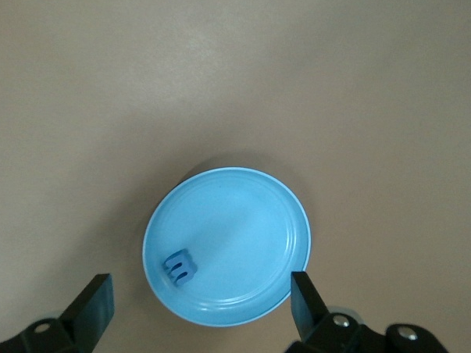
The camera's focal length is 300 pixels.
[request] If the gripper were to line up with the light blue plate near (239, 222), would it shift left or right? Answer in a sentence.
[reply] From the hand's current position, the light blue plate near (239, 222) is to the right.
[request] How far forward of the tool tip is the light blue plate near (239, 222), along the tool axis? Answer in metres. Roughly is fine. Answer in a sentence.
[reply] Along the gripper's pointing direction, the light blue plate near (239, 222) lies ahead of the fingertips by 0.20 m.
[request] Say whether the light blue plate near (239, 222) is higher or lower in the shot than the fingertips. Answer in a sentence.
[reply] In the shot, the light blue plate near (239, 222) appears higher than the fingertips.
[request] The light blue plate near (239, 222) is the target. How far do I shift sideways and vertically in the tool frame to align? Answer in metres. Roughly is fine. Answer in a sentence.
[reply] In the gripper frame, pointing the fingers straight at the light blue plate near (239, 222) calls for a shift of 0.03 m to the right and 0.03 m down.
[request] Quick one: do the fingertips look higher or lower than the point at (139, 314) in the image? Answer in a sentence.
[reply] In the image, the fingertips appear higher than the point at (139, 314).
